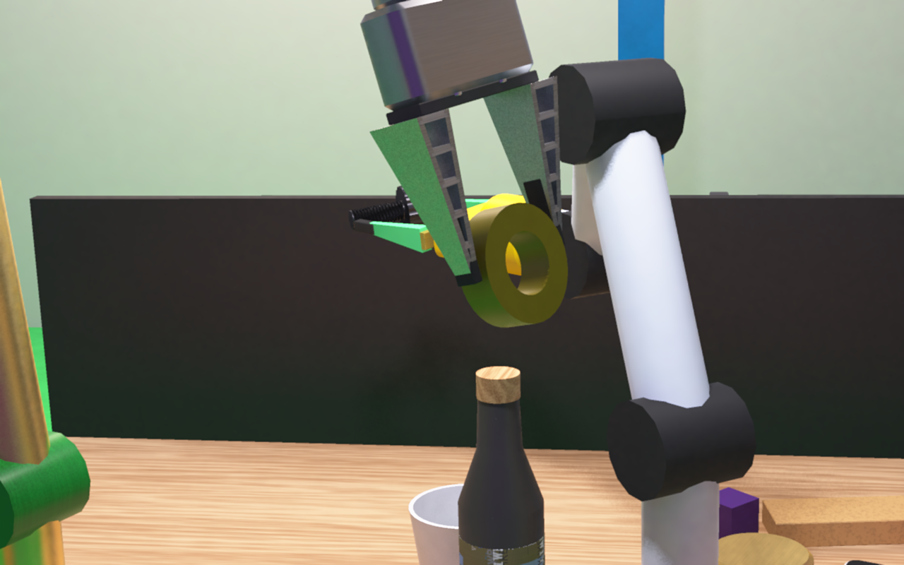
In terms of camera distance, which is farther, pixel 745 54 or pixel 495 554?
pixel 745 54

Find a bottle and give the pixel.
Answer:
(500, 482)

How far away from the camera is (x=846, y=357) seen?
158.4 centimetres

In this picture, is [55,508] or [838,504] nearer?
[55,508]

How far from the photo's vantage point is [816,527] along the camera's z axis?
4.107 ft

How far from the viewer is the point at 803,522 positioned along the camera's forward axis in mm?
1251

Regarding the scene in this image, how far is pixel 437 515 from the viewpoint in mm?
1151

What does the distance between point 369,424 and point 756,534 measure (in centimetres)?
60.1

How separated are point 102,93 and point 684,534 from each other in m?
3.777

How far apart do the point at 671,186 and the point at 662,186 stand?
324.4 centimetres

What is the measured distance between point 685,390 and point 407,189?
392mm

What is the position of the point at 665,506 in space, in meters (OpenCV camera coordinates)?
(0.150, 0.157, 1.027)

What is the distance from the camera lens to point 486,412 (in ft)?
3.232

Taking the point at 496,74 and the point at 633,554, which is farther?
the point at 633,554

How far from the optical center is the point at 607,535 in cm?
129.2

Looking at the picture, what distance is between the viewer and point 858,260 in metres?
1.557

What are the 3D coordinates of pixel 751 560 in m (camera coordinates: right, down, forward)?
(0.236, 0.219, 1.150)

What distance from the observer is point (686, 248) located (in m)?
1.583
